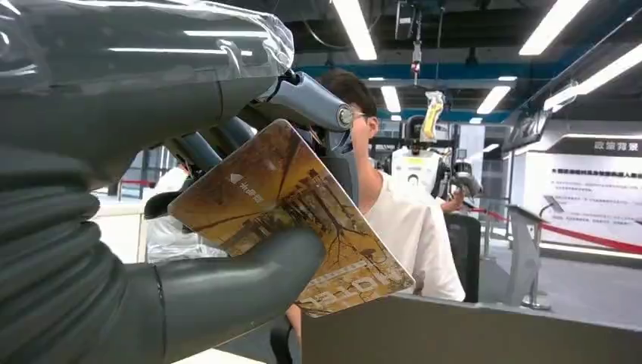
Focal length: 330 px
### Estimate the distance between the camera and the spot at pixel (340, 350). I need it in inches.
It's about 10.2 inches away.

